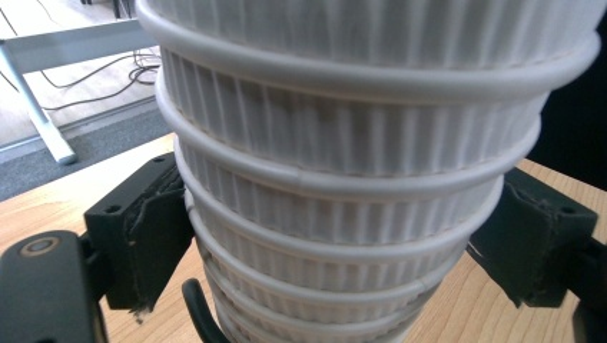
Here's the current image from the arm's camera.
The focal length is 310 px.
| further back: the surface at (x=32, y=207) or the surface at (x=120, y=320) | the surface at (x=32, y=207) |
| Distance (the surface at (x=506, y=185), the surface at (x=440, y=129)) | 5.2 cm |
| the surface at (x=516, y=256) distance from viewpoint | 7.6 cm |
| the surface at (x=106, y=97) z-depth | 170.4 cm |
| the surface at (x=440, y=129) camera distance | 3.9 cm |
| the surface at (x=506, y=185) depth (from camera) | 7.8 cm |
